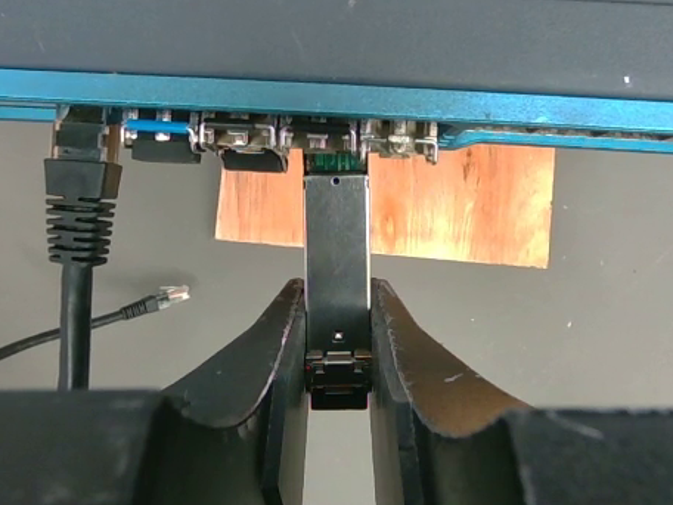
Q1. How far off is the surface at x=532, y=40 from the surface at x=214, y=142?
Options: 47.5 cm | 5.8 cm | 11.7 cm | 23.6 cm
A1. 5.8 cm

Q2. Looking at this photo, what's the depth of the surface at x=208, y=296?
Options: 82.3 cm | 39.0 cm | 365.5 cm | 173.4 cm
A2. 39.0 cm

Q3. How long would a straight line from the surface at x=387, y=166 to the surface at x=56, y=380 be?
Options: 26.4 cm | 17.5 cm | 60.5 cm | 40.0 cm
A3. 26.4 cm

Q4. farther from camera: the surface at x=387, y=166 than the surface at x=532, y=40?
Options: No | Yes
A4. Yes

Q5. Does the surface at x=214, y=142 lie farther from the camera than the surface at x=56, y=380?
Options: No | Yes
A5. No

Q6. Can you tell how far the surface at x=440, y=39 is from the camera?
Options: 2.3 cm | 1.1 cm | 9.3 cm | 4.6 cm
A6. 9.3 cm

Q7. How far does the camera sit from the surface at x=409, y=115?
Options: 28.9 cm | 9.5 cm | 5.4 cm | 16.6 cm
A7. 9.5 cm

